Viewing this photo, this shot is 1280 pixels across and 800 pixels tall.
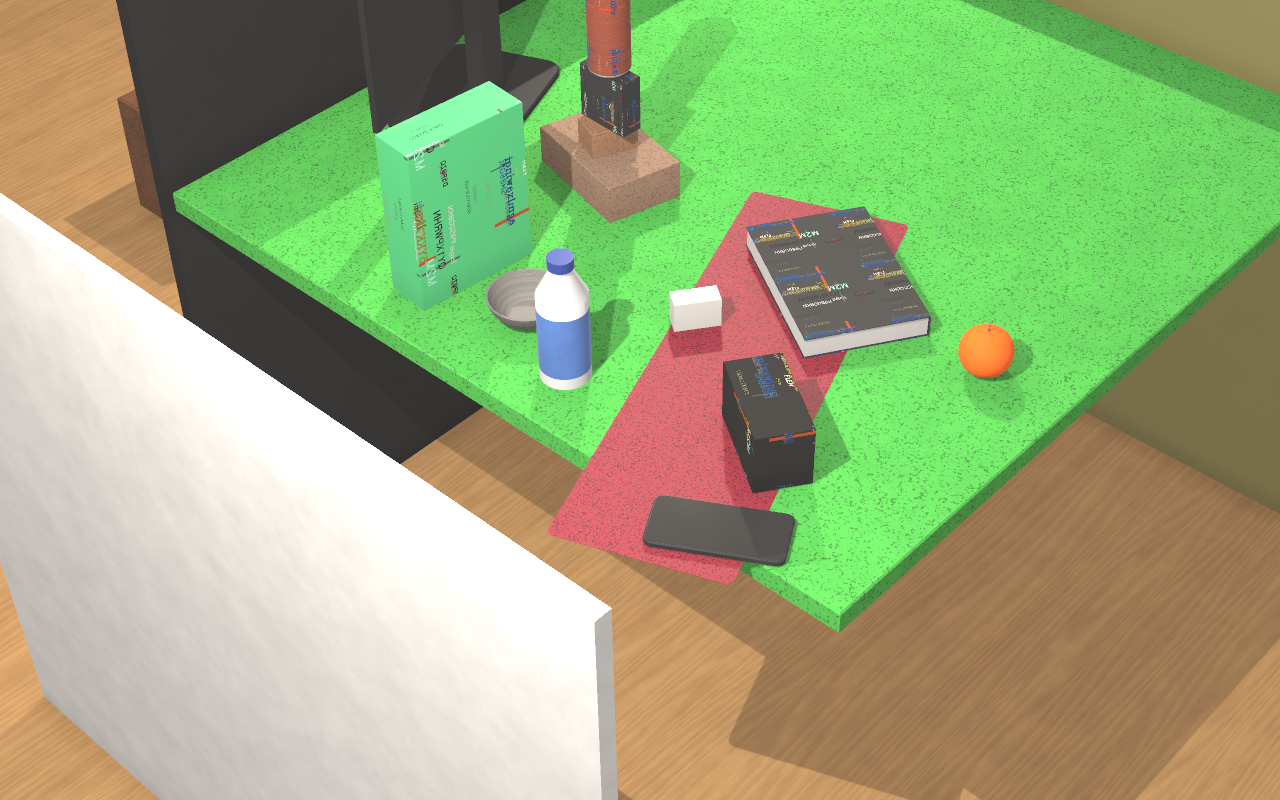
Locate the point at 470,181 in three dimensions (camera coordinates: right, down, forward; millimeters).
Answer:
(-193, -249, 2272)

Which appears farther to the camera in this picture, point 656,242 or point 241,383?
point 656,242

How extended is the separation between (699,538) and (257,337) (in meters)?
0.96

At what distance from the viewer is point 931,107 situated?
2.63 metres

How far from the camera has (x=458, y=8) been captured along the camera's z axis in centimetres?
253.6

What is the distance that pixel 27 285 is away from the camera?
80.66 inches

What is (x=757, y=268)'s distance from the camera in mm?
2380

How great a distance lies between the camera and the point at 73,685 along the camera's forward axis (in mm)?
2659

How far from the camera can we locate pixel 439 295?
233.3 centimetres

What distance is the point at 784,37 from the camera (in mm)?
2772

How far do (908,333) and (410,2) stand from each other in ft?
2.36

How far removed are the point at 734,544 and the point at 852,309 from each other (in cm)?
38.3

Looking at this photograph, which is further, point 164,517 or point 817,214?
point 817,214

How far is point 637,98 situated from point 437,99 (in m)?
0.35

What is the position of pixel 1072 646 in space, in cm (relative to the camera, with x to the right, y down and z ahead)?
(61.5, 35.0, 283.0)

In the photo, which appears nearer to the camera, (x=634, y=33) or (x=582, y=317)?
(x=582, y=317)

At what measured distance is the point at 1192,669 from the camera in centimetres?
279.5

